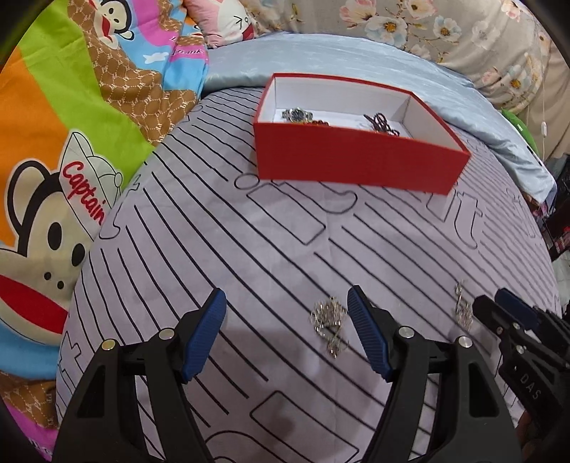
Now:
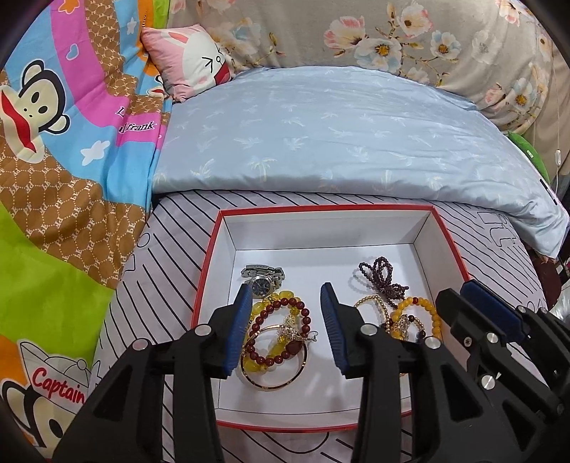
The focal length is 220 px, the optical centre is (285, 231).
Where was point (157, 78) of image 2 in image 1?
[196, 27]
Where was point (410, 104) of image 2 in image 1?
[409, 67]
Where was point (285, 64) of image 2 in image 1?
[304, 31]
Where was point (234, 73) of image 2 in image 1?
[257, 34]
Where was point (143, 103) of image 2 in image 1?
[186, 40]
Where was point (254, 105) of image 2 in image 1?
[281, 50]
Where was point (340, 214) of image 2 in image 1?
[350, 84]
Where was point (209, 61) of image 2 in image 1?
[239, 19]
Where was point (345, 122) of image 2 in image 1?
[353, 64]
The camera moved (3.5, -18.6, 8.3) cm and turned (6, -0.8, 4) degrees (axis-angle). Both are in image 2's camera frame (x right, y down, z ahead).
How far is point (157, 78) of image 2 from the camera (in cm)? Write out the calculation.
In image 1: (196, 27)
Lens distortion: too large to triangulate
Estimated depth ~ 48.7 cm
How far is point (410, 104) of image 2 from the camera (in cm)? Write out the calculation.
In image 1: (409, 67)
Lens distortion: too large to triangulate
Estimated depth ~ 54.3 cm
